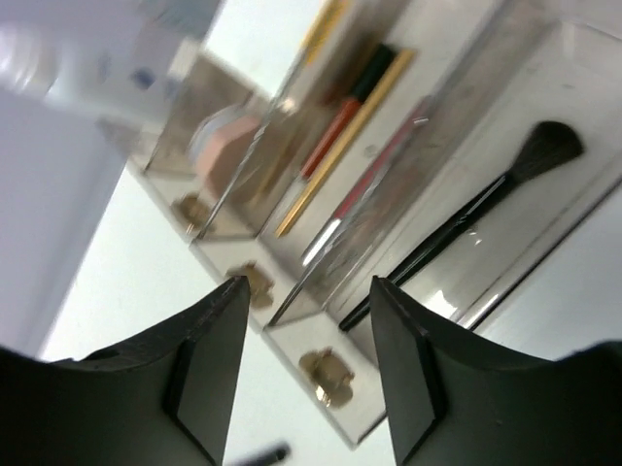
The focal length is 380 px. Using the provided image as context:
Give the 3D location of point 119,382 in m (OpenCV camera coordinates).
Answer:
(-0.027, 0.021, 0.054)

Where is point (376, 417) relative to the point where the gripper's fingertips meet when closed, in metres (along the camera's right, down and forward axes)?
(0.037, 0.080, 0.056)

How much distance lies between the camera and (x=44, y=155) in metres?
0.385

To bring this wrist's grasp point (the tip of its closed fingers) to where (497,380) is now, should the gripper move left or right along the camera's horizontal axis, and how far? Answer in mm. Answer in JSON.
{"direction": "right", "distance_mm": 24}

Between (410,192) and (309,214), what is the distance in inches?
3.20

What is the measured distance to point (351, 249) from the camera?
0.753 feet

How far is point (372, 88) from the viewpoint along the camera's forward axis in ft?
0.807

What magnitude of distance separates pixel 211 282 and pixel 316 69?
20.5 centimetres

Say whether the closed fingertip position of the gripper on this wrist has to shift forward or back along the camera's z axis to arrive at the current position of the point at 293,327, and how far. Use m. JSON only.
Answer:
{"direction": "forward", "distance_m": 0.093}

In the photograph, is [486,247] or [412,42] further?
[412,42]

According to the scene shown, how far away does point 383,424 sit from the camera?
0.252 metres

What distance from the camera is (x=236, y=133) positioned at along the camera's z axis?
24.3 centimetres

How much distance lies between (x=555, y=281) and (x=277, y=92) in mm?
190

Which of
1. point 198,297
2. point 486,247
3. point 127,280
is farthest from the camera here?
point 127,280

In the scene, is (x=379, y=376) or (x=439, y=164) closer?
(x=439, y=164)

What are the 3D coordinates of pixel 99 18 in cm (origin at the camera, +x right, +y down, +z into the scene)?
(-18.4, -18.8, 33.5)

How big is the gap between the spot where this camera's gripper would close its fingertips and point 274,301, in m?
0.116

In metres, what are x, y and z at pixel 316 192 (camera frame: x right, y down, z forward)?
(0.006, -0.028, 0.278)

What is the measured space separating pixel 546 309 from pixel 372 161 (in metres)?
0.132

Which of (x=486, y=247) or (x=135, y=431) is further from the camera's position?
(x=486, y=247)

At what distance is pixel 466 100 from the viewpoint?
0.191 metres

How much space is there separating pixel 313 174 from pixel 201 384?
7.98 inches

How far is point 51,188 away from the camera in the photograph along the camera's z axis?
1.363 feet

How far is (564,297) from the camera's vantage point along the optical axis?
19.5 centimetres

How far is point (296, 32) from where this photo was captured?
8.90 inches

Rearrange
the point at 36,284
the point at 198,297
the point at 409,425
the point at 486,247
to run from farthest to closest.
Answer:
the point at 36,284
the point at 198,297
the point at 486,247
the point at 409,425

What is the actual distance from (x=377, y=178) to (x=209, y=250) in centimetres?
13.0
